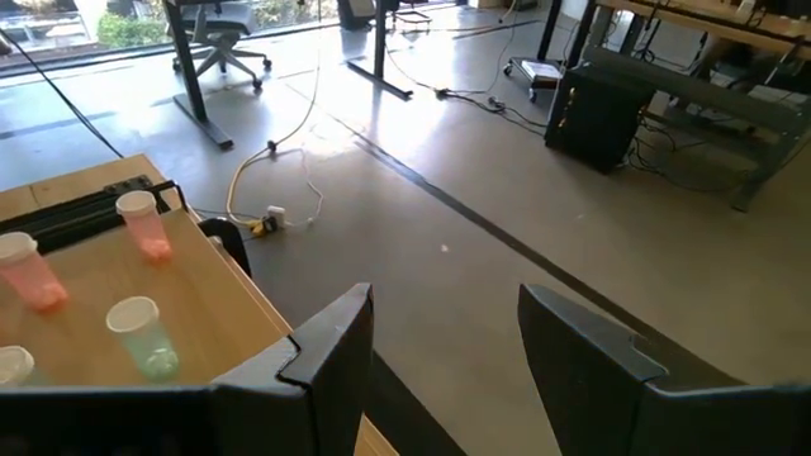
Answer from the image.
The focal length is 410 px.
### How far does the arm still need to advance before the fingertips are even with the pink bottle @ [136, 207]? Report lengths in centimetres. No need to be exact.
21 cm.

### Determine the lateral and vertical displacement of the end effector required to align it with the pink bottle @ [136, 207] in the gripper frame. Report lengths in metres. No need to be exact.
Left: 0.23 m / down: 0.04 m.

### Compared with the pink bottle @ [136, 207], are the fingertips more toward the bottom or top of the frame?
Bottom.

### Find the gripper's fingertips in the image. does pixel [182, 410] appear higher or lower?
Lower.

